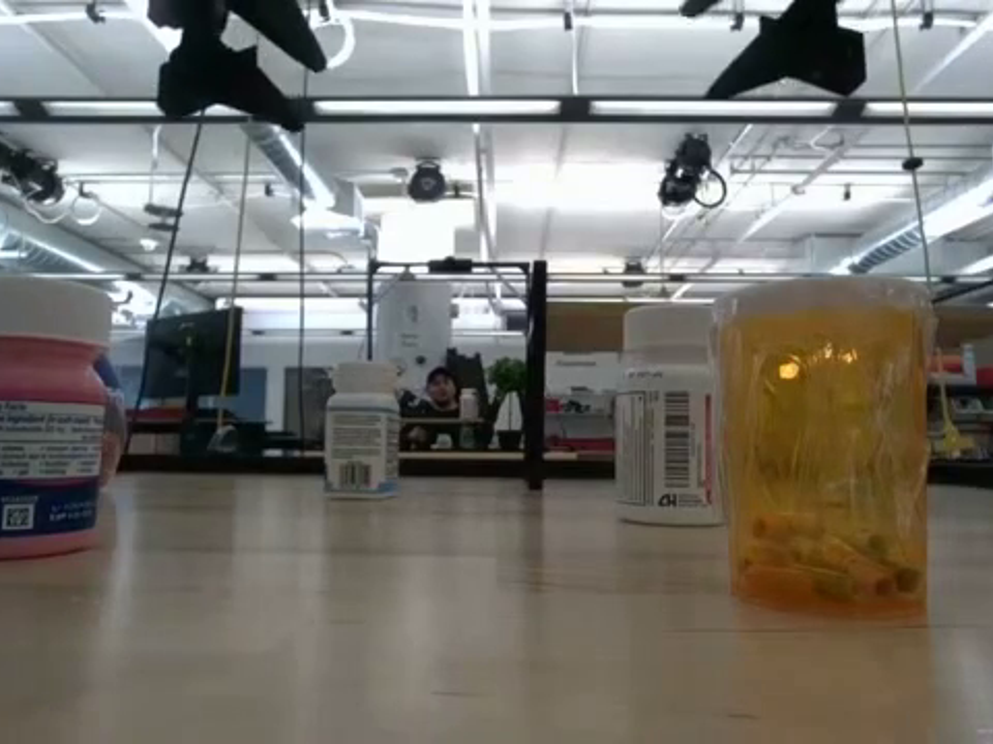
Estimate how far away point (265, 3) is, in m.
0.381
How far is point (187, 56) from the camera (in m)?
0.435
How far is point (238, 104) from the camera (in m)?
0.437
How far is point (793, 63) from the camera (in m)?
0.401
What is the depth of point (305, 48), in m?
0.394
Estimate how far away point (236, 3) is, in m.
0.379
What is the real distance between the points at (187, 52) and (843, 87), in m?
0.420
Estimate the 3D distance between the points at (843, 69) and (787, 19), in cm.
4.7
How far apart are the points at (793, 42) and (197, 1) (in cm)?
35.9
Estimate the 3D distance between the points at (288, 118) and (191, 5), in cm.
8.1
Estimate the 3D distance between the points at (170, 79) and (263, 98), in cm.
6.4
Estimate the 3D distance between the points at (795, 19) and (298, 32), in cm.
30.2
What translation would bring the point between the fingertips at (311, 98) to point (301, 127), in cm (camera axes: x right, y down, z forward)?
-1.2, 1.1, 1.9
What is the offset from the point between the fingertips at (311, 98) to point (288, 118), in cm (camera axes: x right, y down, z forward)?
-1.9, 0.7, 1.7
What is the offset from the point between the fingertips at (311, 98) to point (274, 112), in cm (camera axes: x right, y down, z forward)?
-2.8, 0.4, 1.3
